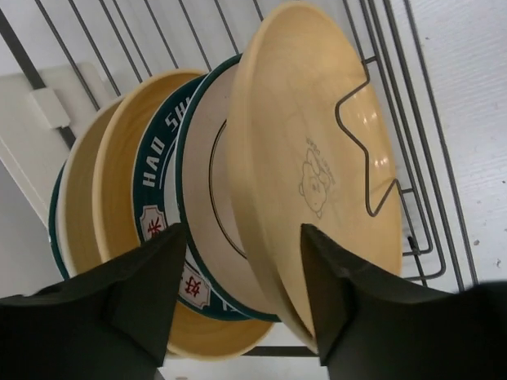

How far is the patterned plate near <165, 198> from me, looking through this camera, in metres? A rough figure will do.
0.17
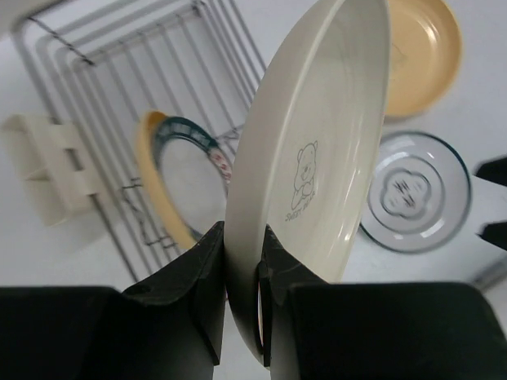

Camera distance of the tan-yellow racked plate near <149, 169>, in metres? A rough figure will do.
0.29
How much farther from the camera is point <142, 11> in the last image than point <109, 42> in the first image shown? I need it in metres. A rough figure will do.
0.16
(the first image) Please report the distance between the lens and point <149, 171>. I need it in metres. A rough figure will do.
0.17
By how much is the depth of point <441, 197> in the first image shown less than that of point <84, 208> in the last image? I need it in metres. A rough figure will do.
0.08
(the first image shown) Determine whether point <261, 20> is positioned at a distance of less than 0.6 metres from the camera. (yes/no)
yes
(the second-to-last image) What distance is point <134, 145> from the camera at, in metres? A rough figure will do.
0.17
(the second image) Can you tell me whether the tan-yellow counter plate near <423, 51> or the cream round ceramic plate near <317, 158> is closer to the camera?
cream round ceramic plate
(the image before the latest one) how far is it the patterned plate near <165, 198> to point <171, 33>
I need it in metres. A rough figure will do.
0.19
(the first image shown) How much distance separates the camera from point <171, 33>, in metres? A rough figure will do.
0.29
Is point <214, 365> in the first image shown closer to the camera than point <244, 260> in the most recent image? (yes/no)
no
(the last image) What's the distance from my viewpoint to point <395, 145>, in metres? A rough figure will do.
0.48
